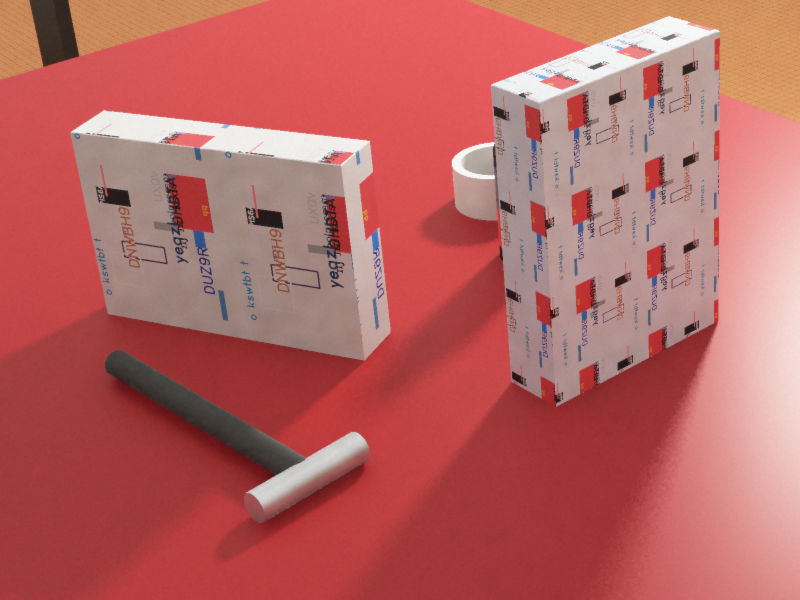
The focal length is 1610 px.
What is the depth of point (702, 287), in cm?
143.5
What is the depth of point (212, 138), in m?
1.446
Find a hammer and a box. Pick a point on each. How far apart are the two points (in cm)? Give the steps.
Hammer: pixel (246, 440), depth ≈ 132.6 cm
Box: pixel (236, 230), depth ≈ 145.7 cm
Difference across the image ≈ 18.0 cm
Depth difference = 145.7 - 132.6 = 13.1 cm
Total distance = sqrt(difference across the image^2 + depth difference^2) = sqrt(18.0^2 + 13.1^2) = 22.3 cm
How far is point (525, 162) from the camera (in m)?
1.275
